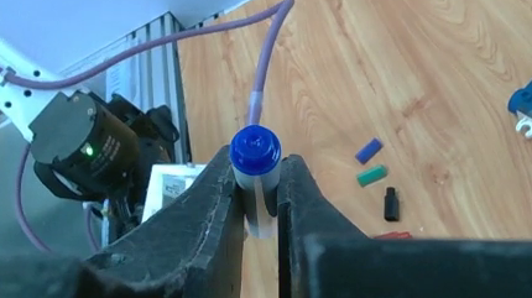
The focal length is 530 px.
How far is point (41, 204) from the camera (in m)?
0.780
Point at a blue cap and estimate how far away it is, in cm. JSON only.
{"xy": [255, 142], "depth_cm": 11.1}
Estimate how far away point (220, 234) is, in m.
0.088
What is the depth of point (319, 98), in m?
0.657
